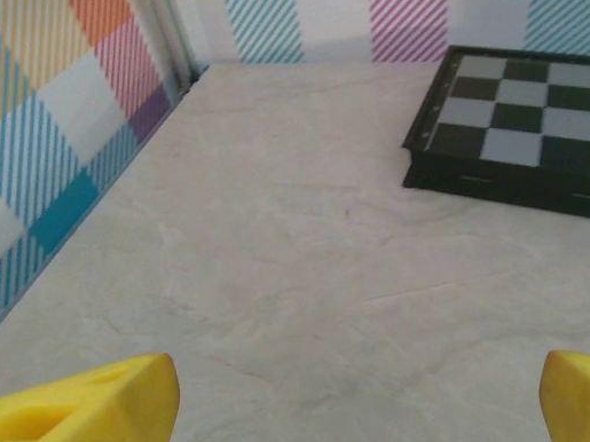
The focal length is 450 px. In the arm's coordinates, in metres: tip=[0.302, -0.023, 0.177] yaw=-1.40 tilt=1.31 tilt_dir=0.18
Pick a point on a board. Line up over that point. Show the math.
Board: at (574, 137)
Going straight down, the gripper lands: below the picture
Gap right in the picture ≈ 0.160 m
Gap up in the picture ≈ 0.240 m
Picture right, in the arm's axes = (cos(yaw), sin(yaw)) = (cos(-1.40), sin(-1.40)) = (0.170, -0.985)
Picture up, in the arm's axes = (-sin(yaw), cos(yaw)) = (0.985, 0.170)
Move = gap right × picture right + gap up × picture up = 0.160 × (0.170, -0.985) + 0.240 × (0.985, 0.170) = (0.264, -0.117) m
Goal = tip + move = (0.302, -0.023) + (0.264, -0.117) = (0.566, -0.140) m
Length of the move = √(0.264² + (-0.117)²) = 0.289 m
Already lined up (within 0.02 m)? 0.289 ≥ 0.02, so no
